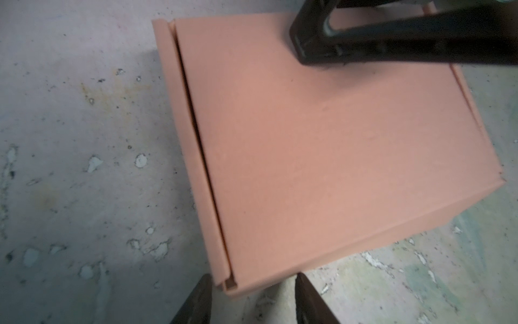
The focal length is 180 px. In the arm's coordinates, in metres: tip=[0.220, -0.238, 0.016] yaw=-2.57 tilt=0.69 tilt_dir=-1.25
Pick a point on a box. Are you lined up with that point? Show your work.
Box: pixel (335, 159)
Where the gripper would land if it went straight down: (246, 275)
Offset right in the image: about 0.033 m
Offset up in the image: about 0.055 m
Image right, in the arm's axes = (cos(yaw), sin(yaw)) = (cos(-2.57), sin(-2.57)) = (-0.841, -0.541)
Image up, in the arm's axes = (-sin(yaw), cos(yaw)) = (0.541, -0.841)
Move = offset right * image right + offset up * image up = 0.033 * (-0.841, -0.541) + 0.055 * (0.541, -0.841) = (0.002, -0.064) m
Goal = tip + move = (0.220, -0.238) + (0.002, -0.064) = (0.222, -0.302) m
Distance to move = sqrt(0.002^2 + (-0.064)^2) = 0.064 m
Lined up (within 0.02 m)? 0.064 >= 0.02, so no
